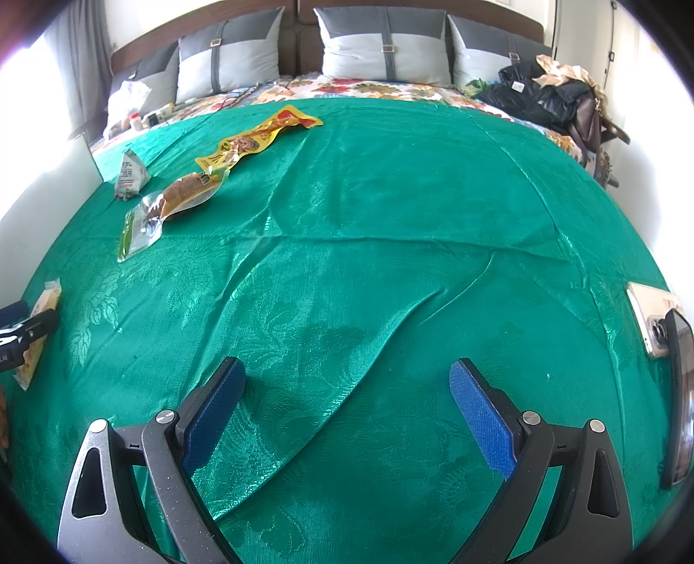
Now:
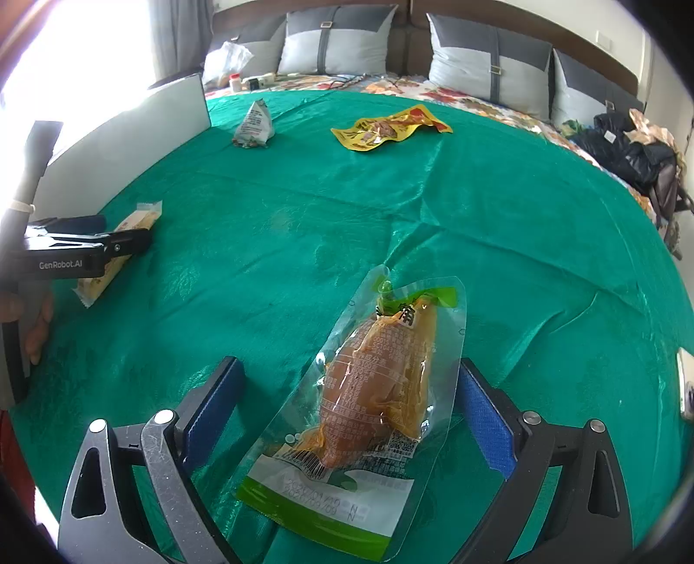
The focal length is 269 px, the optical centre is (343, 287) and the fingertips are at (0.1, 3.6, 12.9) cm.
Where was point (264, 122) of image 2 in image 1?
[135, 172]
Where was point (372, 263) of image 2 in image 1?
[212, 296]
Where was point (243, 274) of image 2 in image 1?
[117, 333]
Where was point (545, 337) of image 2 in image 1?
[414, 329]
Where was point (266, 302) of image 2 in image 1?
[132, 355]
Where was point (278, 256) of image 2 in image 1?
[141, 309]
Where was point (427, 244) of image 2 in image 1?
[267, 260]
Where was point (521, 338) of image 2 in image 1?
[377, 339]
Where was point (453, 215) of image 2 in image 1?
[300, 218]
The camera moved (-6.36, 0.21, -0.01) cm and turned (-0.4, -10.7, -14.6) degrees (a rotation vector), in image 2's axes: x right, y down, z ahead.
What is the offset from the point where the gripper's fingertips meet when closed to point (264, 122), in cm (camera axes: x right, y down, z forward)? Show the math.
In image 1: (135, 172)
Lens distortion: too large to triangulate
Estimated depth ≈ 25.0 cm
Right of the camera ≈ -8.8 cm
Down from the camera ≈ -18.4 cm
Offset = (right, down, depth) − fingertips = (-8.8, -18.4, 25.0) − (0.1, 3.6, 12.9) = (-8.9, -22.0, 12.1) cm
Between the fingers? no
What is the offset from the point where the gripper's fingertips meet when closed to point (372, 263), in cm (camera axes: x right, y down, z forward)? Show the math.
In image 1: (212, 296)
Lens distortion: too large to triangulate
Estimated depth ≈ 15.3 cm
Right of the camera = (x − centre x) × depth ÷ focal length = (372 − 343) × 15.3 ÷ 269 = 1.6 cm
Down from the camera = (y − centre y) × depth ÷ focal length = (263 − 287) × 15.3 ÷ 269 = -1.4 cm
Offset = (right, down, depth) − fingertips = (1.6, -1.4, 15.3) − (0.1, 3.6, 12.9) = (1.5, -5.0, 2.4) cm
Between the fingers? no
